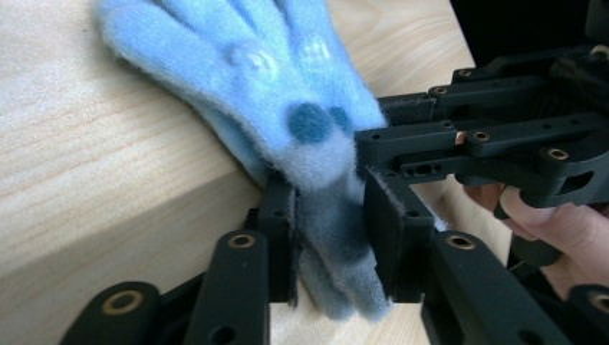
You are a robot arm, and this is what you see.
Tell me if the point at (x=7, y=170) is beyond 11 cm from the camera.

No

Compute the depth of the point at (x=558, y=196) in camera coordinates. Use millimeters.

105

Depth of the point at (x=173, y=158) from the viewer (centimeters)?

8.7

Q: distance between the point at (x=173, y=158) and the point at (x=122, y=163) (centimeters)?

1.3

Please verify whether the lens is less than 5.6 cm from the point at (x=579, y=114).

No

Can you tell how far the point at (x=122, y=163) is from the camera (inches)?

3.1

